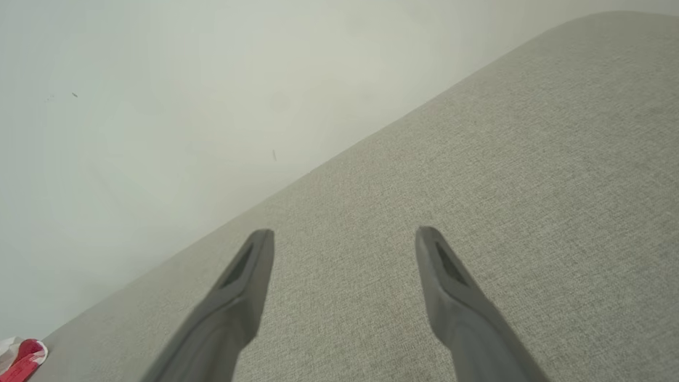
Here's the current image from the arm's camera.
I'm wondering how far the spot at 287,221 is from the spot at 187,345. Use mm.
305
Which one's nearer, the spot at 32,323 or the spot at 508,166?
spot at 508,166
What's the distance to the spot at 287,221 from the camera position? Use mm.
374
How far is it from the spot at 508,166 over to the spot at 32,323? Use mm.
1015
